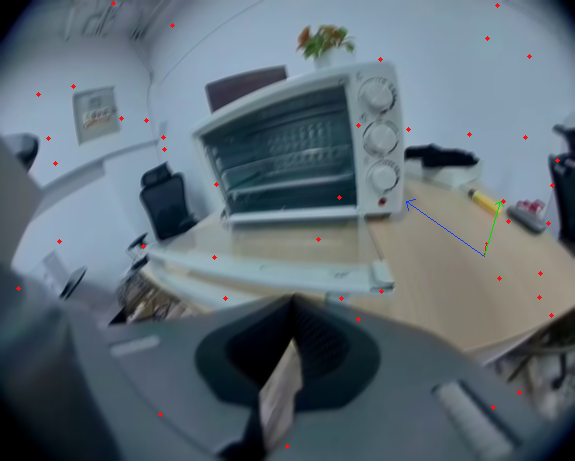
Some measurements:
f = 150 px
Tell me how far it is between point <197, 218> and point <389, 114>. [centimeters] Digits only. 223.0
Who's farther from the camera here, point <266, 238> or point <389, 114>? point <266, 238>
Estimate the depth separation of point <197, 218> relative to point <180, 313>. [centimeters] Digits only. 83.7
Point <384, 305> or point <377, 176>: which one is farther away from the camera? point <377, 176>
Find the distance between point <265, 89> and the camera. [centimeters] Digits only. 19.2
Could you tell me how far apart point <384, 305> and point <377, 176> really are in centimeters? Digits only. 18.7
